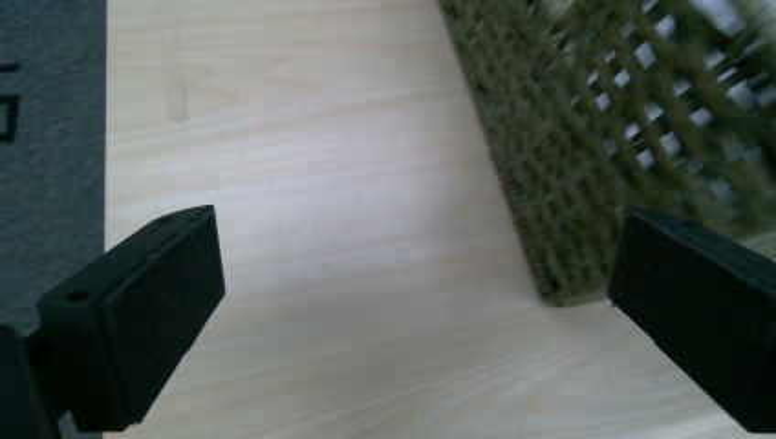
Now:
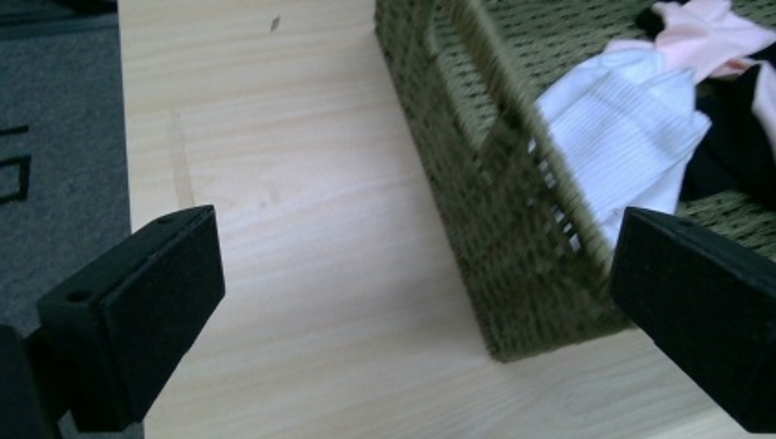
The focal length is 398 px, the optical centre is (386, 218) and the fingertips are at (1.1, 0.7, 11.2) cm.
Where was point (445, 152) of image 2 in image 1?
[503, 43]
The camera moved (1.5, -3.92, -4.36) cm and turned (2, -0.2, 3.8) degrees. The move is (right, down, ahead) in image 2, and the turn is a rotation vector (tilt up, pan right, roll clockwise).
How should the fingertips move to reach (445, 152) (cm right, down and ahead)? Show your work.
Same point in image 1: (503, 43)
Lens distortion: small
With the camera's turn undone = (503, 43) rotated by (-2, 0.2, -3.8) degrees = (492, 52)
Shift in y = 52 - 152 = -100 px
Pixels from centre = 52 - 218 = -166 px
Depth = (focal length × move down - pixels from centre × move ahead) / shift = (398 × (-3.92) - (-166) × (-4.36)) / (-100) = (-1560.16 - 723.76) / (-100) = -2283.92 / (-100) = 22.8 cm
Right of the camera = (x - centre x) × depth / focal length = (445 - 386) × 22.8 / 398 = 3.4 cm
Down from the camera = (y - centre y) × depth / focal length = (152 - 218) × 22.8 / 398 = -3.8 cm
Offset = (right, down, depth) - fingertips = (3.4, -3.8, 22.8) - (1.1, 0.7, 11.2) = (2.3, -4.5, 11.6) cm
Between the fingers? no
